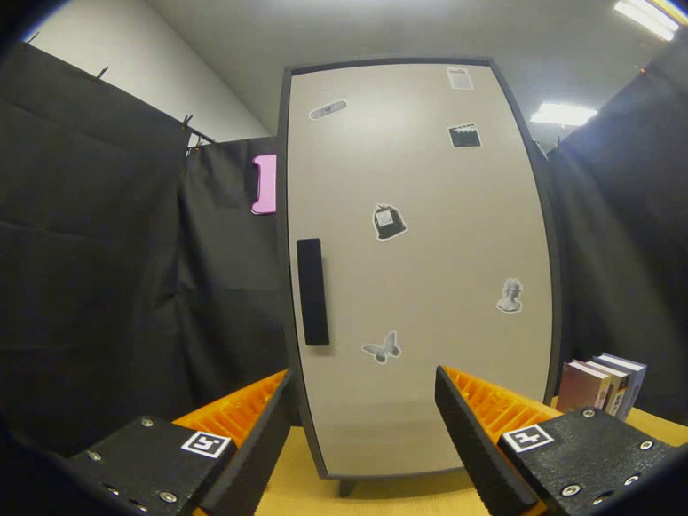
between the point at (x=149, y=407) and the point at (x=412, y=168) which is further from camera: the point at (x=149, y=407)
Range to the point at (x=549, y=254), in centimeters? ~29.1 cm
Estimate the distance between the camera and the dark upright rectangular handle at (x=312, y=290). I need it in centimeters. ~31.7 cm
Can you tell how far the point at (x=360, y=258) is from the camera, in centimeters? ~31.8 cm
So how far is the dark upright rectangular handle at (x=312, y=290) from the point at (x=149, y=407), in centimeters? ~92.4 cm
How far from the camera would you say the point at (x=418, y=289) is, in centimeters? ~31.0 cm
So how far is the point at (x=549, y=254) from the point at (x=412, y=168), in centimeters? ~20.7 cm
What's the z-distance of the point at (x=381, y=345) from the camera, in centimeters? ~31.3 cm
